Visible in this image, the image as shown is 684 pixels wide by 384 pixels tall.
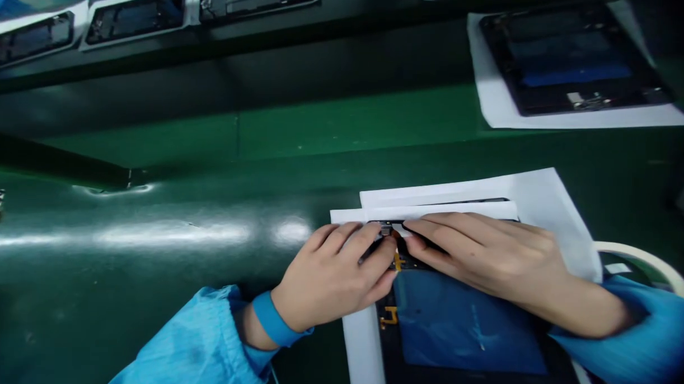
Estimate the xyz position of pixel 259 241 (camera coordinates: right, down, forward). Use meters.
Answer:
(-0.105, 0.085, 0.213)

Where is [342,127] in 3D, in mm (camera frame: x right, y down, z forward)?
(-1, -130, 284)

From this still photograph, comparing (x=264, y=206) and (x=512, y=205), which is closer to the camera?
(x=264, y=206)

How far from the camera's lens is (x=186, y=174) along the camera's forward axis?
226mm

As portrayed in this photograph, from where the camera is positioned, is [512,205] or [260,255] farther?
[512,205]

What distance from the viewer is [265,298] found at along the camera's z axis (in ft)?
0.546

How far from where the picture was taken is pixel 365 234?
18.4cm

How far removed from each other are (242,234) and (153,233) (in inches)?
5.42

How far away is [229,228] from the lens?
0.704 ft

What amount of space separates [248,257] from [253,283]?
0.041m

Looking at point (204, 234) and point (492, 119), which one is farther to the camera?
point (492, 119)

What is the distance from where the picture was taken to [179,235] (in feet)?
0.670

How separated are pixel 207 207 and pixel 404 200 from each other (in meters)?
0.263

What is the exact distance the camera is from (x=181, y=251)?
19.9cm

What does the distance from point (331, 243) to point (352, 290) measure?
0.053 metres

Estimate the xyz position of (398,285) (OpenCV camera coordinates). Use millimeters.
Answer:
(58, 132, 212)

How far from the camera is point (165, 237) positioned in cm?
20.1

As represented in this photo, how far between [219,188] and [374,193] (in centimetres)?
21.3

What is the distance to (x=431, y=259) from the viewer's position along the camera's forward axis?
0.639 ft

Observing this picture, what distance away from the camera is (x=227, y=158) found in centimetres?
24.3

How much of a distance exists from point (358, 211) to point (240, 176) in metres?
0.175
